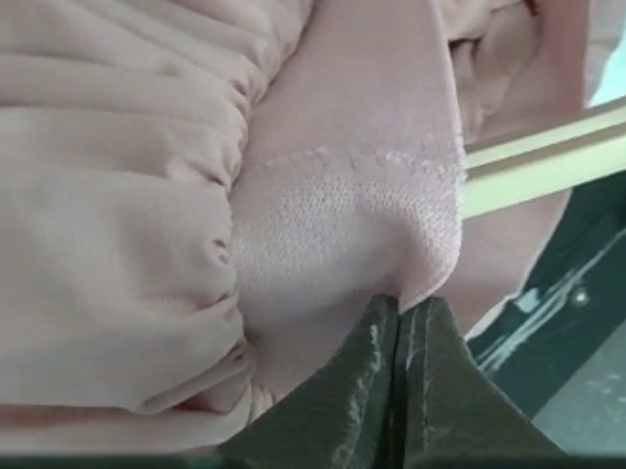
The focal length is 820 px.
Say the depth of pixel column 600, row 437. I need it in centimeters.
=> Its depth is about 53cm.
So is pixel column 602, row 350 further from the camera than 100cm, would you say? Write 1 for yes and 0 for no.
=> 0
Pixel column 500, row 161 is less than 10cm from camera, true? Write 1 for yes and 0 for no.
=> 0
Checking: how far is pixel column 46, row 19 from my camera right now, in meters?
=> It's 0.25m away.
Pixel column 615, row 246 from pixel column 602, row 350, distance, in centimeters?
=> roughly 7cm
